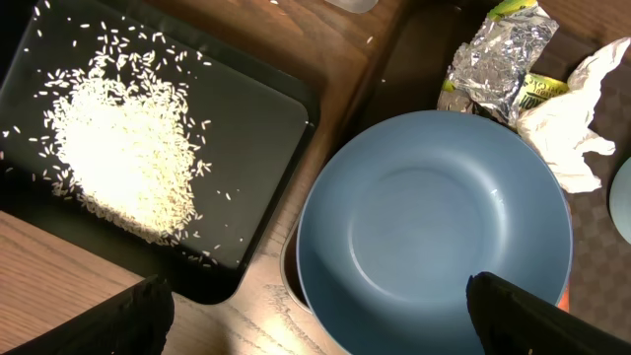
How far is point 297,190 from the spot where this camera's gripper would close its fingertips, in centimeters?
18.8

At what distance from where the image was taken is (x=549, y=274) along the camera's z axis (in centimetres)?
24.0

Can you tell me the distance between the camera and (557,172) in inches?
9.45

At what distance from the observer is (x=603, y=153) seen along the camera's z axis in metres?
0.251

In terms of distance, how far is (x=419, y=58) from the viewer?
0.896ft

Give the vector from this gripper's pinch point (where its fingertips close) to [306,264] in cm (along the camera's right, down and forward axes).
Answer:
(-0.9, 3.1, 14.5)

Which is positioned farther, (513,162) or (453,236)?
(453,236)

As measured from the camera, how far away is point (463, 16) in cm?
27.1

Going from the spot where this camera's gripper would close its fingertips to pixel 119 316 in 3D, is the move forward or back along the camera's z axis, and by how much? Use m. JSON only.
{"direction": "back", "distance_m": 0.024}

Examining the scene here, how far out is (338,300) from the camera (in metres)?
0.264

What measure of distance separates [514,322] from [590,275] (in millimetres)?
291

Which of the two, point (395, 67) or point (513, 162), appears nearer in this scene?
point (513, 162)

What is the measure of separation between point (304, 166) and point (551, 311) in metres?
0.224

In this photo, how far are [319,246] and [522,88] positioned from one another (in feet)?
0.683

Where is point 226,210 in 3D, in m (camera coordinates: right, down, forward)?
(-0.081, 0.028, 0.279)

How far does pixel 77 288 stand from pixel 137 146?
0.144 m

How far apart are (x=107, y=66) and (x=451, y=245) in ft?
1.090

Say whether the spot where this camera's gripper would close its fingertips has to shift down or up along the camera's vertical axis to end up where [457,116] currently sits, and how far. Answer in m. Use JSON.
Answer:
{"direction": "up", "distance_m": 0.078}

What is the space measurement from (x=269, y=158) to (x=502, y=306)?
221 millimetres

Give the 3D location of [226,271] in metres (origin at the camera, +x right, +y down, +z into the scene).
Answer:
(-0.082, 0.082, 0.283)

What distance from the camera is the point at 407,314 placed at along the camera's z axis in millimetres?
281

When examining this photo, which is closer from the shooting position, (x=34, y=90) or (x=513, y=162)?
(x=513, y=162)

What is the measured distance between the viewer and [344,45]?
0.893 ft

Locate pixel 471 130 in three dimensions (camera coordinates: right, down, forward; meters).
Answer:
(0.114, -0.036, 0.237)

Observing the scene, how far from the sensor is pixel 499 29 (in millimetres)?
217
